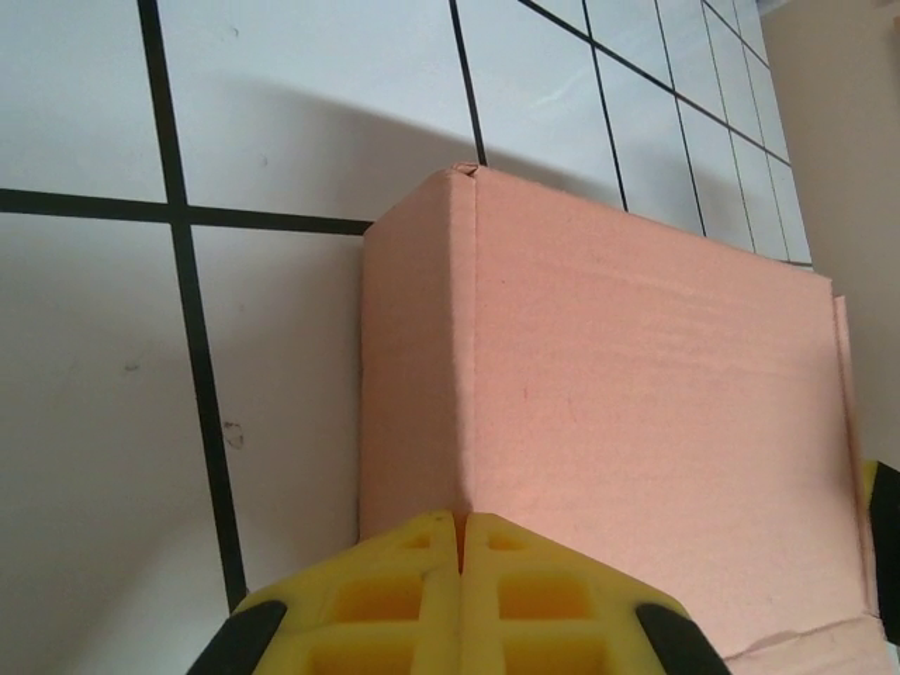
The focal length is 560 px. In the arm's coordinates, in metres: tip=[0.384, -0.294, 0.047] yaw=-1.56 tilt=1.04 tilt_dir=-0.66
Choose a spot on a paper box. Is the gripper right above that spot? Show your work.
Paper box: at (592, 373)
Spot straight below the gripper: (325, 533)
Gap right in the image ≈ 0.042 m
Gap up in the image ≈ 0.036 m
Image right, in the arm's axes = (cos(yaw), sin(yaw)) = (cos(-1.56), sin(-1.56)) = (0.011, -1.000)
Image up, in the arm's axes = (-sin(yaw), cos(yaw)) = (1.000, 0.011)
Move = gap right · image right + gap up · image up = 0.042 · (0.011, -1.000) + 0.036 · (1.000, 0.011) = (0.036, -0.042) m
Target = tip + move = (0.384, -0.294) + (0.036, -0.042) = (0.420, -0.336) m
Length of the move = √(0.036² + (-0.042)²) = 0.055 m
Lined up (within 0.02 m)? 0.055 ≥ 0.02, so no
